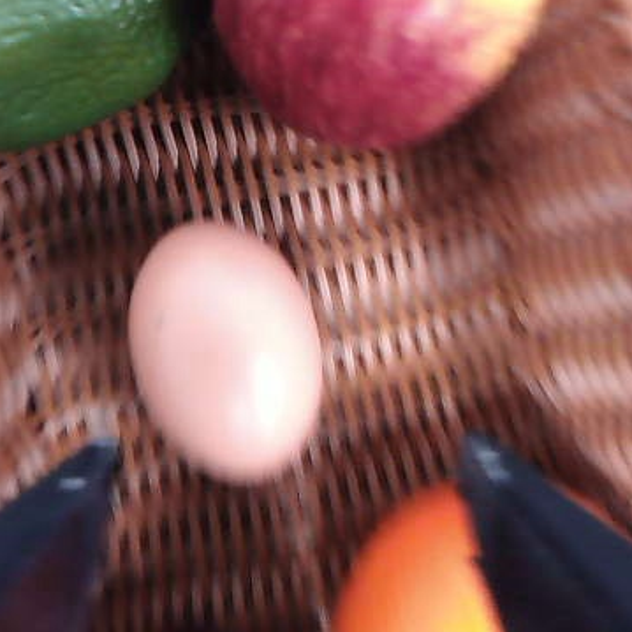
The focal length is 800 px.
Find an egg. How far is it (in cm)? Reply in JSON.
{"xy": [226, 345], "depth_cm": 17.5}
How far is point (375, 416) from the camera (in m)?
0.212
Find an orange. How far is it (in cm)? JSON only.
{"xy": [418, 627], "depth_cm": 15.6}
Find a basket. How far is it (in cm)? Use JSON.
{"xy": [539, 277], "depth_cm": 20.4}
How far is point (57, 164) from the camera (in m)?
0.213
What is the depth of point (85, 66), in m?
0.175
